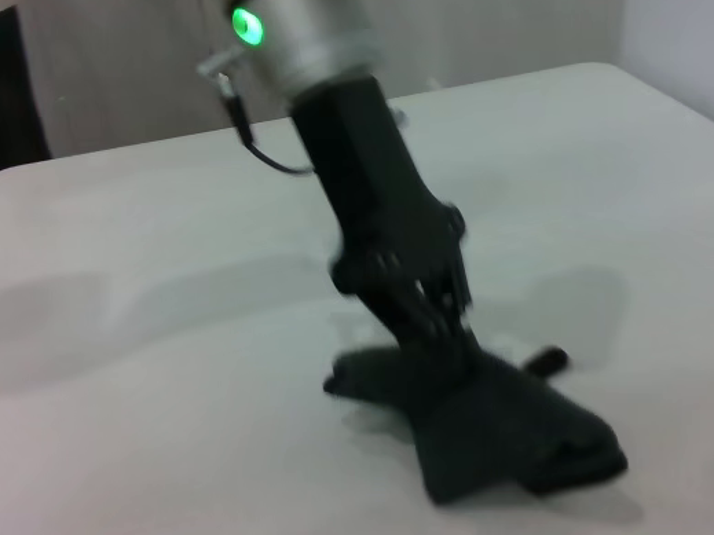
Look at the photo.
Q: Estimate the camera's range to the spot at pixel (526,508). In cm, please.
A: 36.8 cm
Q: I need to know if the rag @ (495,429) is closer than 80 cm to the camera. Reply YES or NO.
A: YES
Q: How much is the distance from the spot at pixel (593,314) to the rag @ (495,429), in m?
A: 0.157 m
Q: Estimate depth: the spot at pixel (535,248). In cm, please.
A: 54.6 cm
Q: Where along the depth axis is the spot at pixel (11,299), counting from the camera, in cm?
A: 53.9 cm
